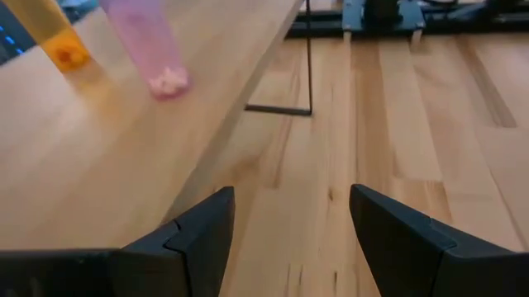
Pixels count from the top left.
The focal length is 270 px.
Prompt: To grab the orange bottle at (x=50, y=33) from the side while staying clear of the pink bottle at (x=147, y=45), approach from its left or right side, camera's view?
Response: left

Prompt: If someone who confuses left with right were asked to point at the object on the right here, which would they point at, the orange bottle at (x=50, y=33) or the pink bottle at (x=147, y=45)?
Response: the orange bottle

